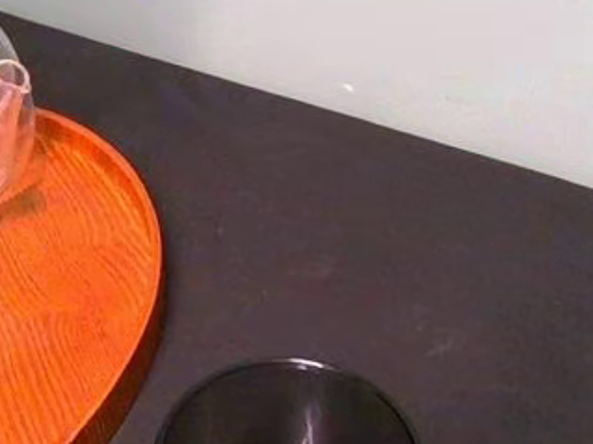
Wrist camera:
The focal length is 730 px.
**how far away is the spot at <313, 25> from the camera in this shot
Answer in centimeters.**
It's about 44.9 centimeters away.

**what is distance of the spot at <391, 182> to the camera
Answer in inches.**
It's about 15.4 inches away.

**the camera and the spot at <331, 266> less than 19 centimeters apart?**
no

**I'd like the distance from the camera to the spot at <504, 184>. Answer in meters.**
Somewhere near 0.395 meters.

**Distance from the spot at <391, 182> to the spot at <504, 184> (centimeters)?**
Close to 6.0 centimeters.

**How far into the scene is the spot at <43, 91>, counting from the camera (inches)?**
That's 18.6 inches.

